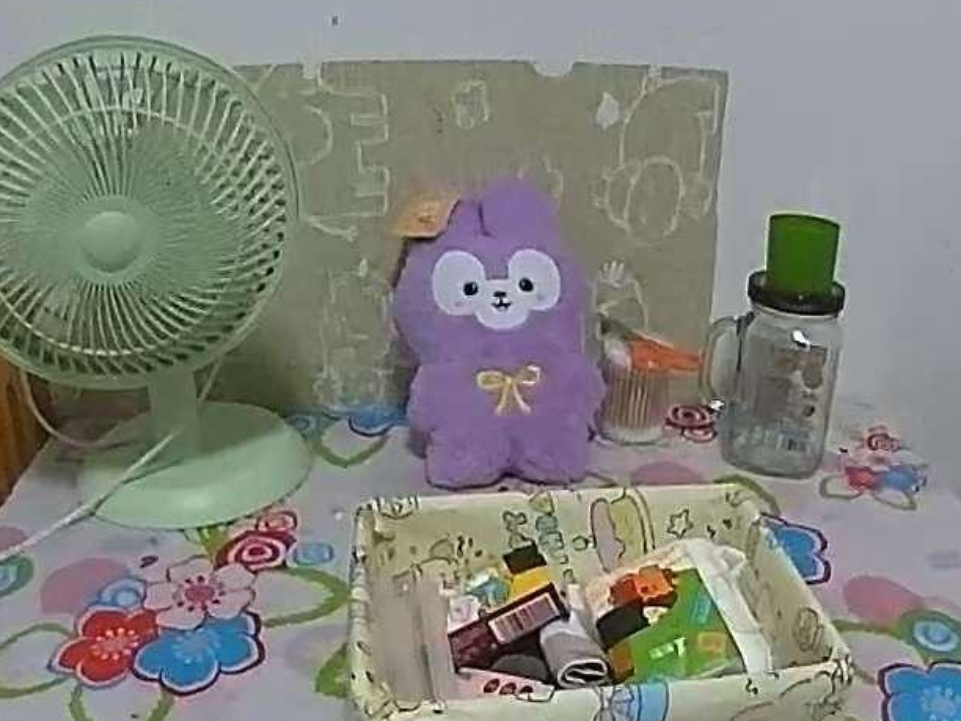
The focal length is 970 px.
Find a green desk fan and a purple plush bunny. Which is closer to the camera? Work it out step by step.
Green desk fan: pixel (112, 193), depth: about 50.0 cm
Purple plush bunny: pixel (487, 307), depth: about 67.3 cm
Comparison: 50.0 < 67.3
Closer: green desk fan
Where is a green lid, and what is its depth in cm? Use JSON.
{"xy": [801, 250], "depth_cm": 63.1}
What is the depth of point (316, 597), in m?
0.574
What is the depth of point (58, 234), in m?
0.504
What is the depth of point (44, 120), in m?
0.481
